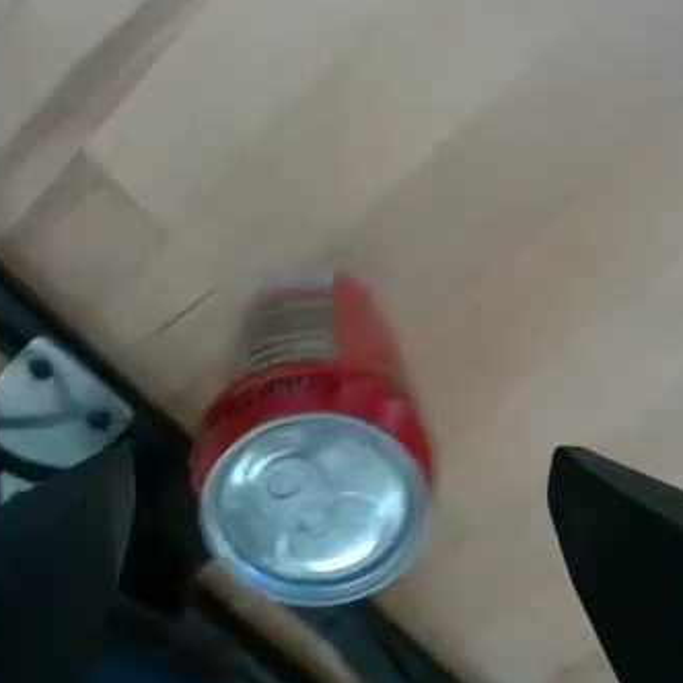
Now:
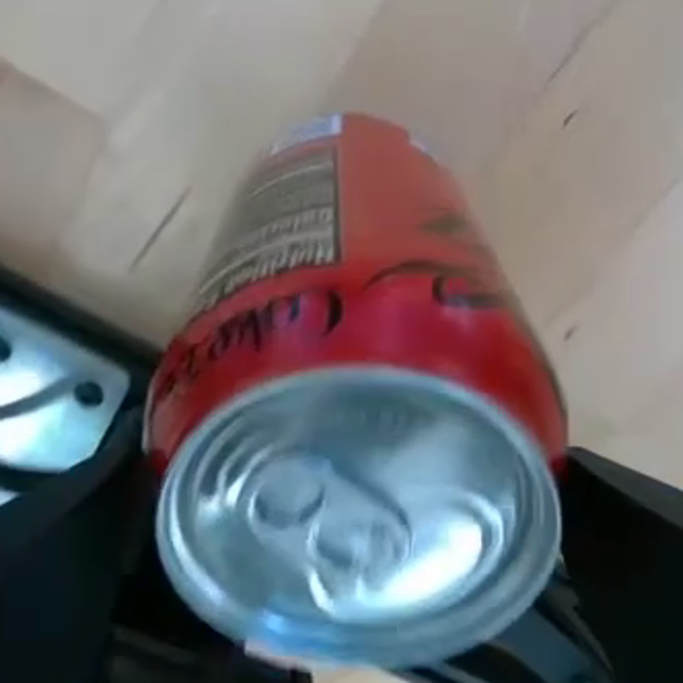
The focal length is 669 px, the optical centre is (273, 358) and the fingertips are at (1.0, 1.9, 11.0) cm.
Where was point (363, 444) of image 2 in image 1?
[329, 460]
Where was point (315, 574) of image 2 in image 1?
[285, 537]
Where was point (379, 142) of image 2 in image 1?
[354, 298]
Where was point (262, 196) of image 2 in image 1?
[284, 315]
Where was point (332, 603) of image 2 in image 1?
[290, 559]
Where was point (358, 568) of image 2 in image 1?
[312, 536]
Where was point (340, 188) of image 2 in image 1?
[333, 322]
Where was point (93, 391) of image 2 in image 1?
[102, 419]
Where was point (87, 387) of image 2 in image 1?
[98, 415]
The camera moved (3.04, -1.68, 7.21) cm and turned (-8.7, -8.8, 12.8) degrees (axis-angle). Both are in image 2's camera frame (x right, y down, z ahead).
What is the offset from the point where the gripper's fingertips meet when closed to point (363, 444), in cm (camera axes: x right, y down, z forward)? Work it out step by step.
Same point in image 1: (329, 460)
Lens distortion: small
Without the rotation = (329, 460) rotated by (8.7, 8.8, -12.8) degrees = (443, 333)
Shift in y = 333 - 444 = -111 px
Pixels from centre = 333 - 358 = -25 px
Depth = (focal length × move down - pixels from centre × move ahead) / shift = (669 × (-1.68) - (-25) × 7.21) / (-111) = (-1123.92 - (-180.25)) / (-111) = -943.67 / (-111) = 8.5 cm
Right of the camera = (x - centre x) × depth / focal length = (363 - 273) × 8.5 / 669 = 1.1 cm
Down from the camera = (y - centre y) × depth / focal length = (444 - 358) × 8.5 / 669 = 1.1 cm
Offset = (right, down, depth) - fingertips = (1.1, 1.1, 8.5) - (1.0, 1.9, 11.0) = (0.1, -0.8, -2.5) cm
Is that point where the fingertips would close? maybe
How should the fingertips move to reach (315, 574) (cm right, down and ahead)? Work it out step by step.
Same point in image 1: (285, 537)
Lens distortion: small
Without the rotation = (285, 537) rotated by (8.7, 8.8, -12.8) degrees = (415, 416)
Shift in y = 416 - 574 = -158 px
Pixels from centre = 416 - 358 = 58 px
Depth = (focal length × move down - pixels from centre × move ahead) / shift = (669 × (-1.68) - 58 × 7.21) / (-158) = (-1123.92 - 418.18) / (-158) = -1542.1 / (-158) = 9.8 cm
Right of the camera = (x - centre x) × depth / focal length = (315 - 273) × 9.8 / 669 = 0.6 cm
Down from the camera = (y - centre y) × depth / focal length = (574 - 358) × 9.8 / 669 = 3.2 cm
Offset = (right, down, depth) - fingertips = (0.6, 3.2, 9.8) - (1.0, 1.9, 11.0) = (-0.4, 1.3, -1.2) cm
Is that point where the fingertips would close? yes
